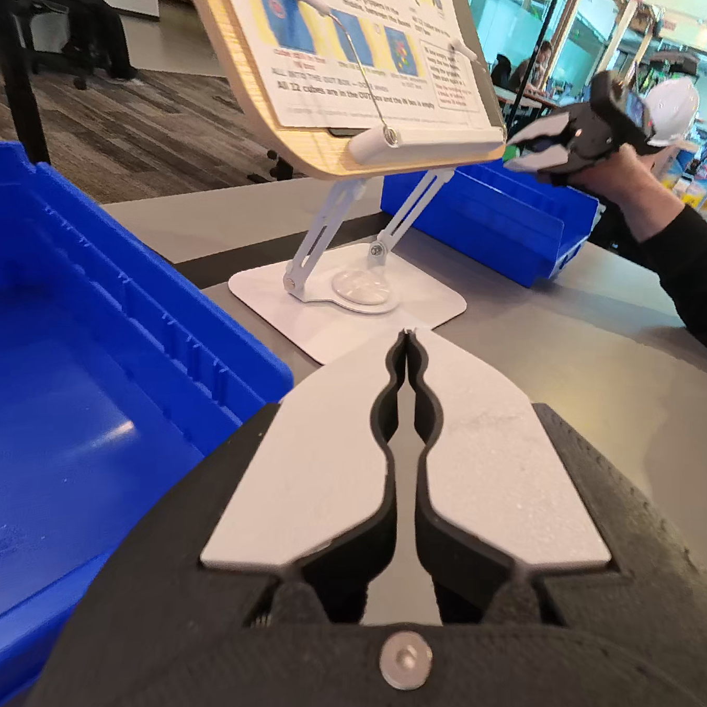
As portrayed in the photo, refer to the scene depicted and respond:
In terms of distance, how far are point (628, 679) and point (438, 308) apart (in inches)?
17.11

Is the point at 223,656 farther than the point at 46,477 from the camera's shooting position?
No

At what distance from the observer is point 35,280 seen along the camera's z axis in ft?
1.20

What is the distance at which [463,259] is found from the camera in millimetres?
591

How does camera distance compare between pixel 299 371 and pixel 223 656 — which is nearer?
pixel 223 656

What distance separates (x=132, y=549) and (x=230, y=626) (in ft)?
0.07

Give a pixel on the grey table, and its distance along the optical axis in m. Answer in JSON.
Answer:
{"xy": [613, 354], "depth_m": 0.469}

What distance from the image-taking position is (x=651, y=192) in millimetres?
522

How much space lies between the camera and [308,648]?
0.05 meters

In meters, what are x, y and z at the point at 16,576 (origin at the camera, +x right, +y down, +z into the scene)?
(-0.146, 0.100, 0.209)

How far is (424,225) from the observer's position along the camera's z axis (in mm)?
624

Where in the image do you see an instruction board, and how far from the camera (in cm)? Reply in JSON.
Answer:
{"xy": [341, 28], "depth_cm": 28.1}

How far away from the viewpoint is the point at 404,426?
12.62 inches

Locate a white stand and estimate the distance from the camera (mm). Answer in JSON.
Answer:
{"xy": [347, 288], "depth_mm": 439}

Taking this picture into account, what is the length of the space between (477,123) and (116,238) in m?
0.33

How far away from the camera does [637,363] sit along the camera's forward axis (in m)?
0.46

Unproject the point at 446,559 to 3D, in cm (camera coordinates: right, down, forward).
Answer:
(1.7, 3.4, 6.8)

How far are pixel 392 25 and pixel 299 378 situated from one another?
0.903 feet

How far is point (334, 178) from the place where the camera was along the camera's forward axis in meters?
0.26

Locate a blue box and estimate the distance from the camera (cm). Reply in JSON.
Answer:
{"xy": [70, 408], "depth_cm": 28.4}
